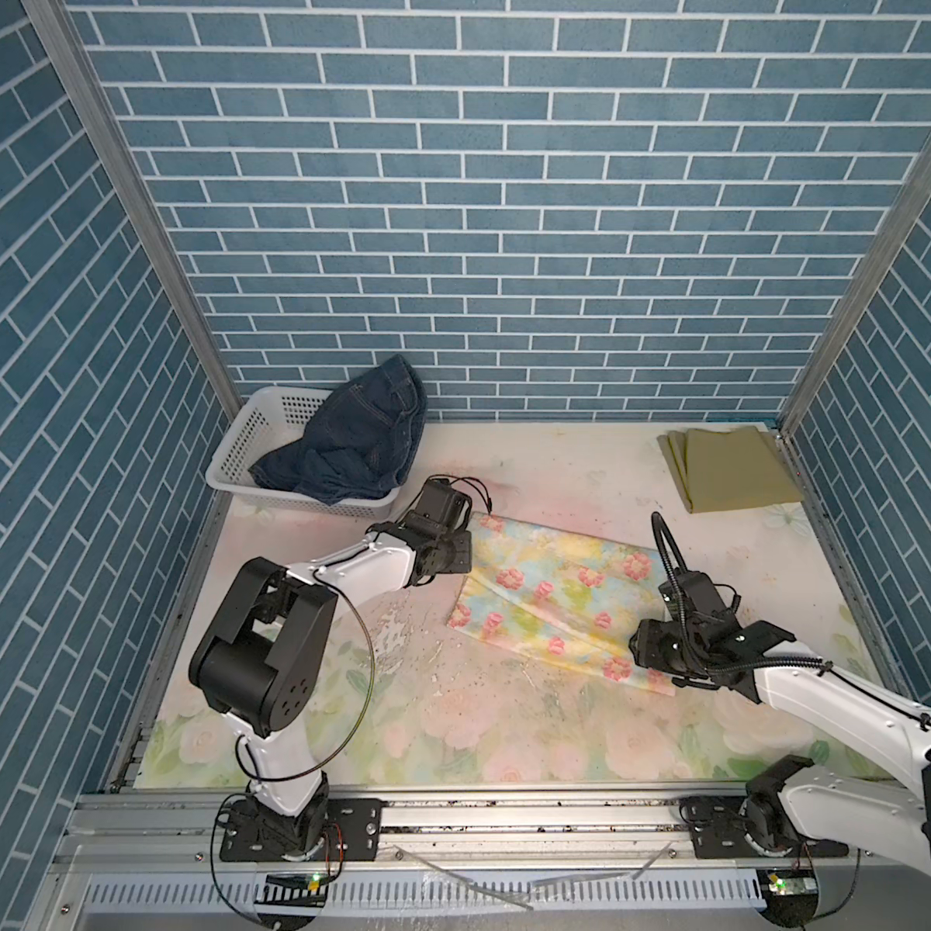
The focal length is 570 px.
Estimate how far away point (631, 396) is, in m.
1.233
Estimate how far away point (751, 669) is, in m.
0.608
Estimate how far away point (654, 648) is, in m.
0.792
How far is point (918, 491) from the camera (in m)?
0.898
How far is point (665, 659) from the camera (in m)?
0.784
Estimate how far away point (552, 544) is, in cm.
101.8
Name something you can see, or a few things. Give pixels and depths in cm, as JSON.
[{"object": "olive green skirt", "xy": [744, 467], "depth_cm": 113.2}, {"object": "blue denim skirt", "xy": [366, 435], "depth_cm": 116.5}]
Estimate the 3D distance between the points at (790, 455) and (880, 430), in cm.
26.6
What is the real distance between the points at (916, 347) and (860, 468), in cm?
23.2
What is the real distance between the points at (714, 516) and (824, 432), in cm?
31.4
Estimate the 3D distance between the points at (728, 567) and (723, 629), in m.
0.364
